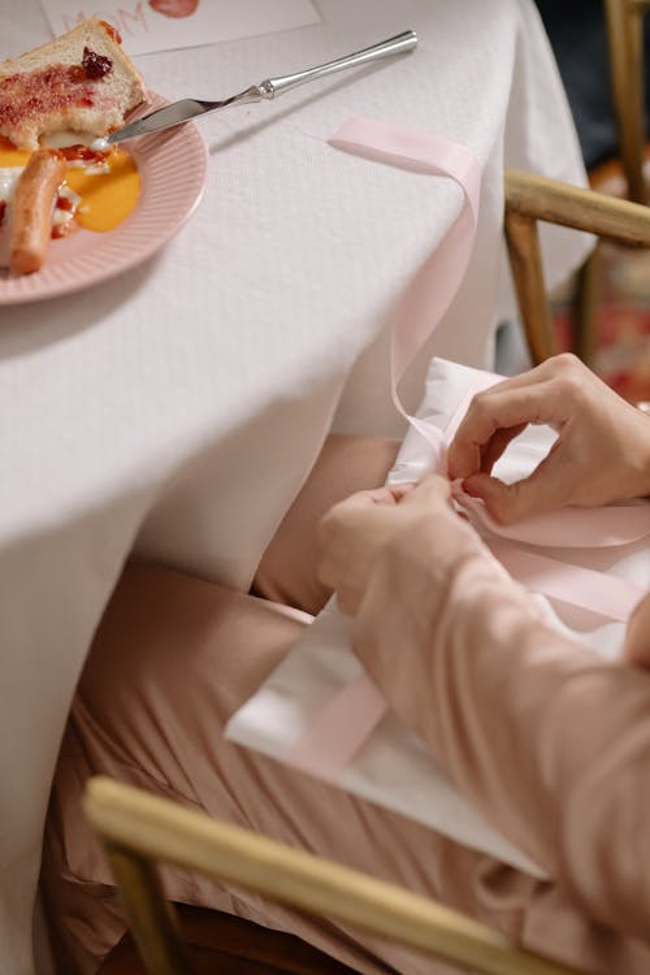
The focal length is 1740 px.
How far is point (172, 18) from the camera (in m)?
1.08
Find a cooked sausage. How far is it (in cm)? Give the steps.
Pixel: (34, 209)
Edges: (20, 273), (47, 150)
Size in the image = sqrt((47 - 20)^2 + (273 - 150)^2) = 126 px
Real size ≈ 6.5 cm
Distance = focal length * real size / size in the image = 1740 * 6.5 / 126 = 89.8 cm
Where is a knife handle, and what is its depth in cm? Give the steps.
Pixel: (339, 64)
Edges: (260, 92), (416, 38)
Size in the image = sqrt((416 - 260)^2 + (92 - 38)^2) = 165 px
Real size ≈ 9.9 cm
Distance = focal length * real size / size in the image = 1740 * 9.9 / 165 = 104.4 cm
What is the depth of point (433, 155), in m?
0.98
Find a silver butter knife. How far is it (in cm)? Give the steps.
Pixel: (256, 90)
Edges: (92, 144), (415, 40)
Size in the image = sqrt((415 - 92)^2 + (144 - 40)^2) = 339 px
Real size ≈ 19.7 cm
Distance = focal length * real size / size in the image = 1740 * 19.7 / 339 = 101.1 cm
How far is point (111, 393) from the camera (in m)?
0.85
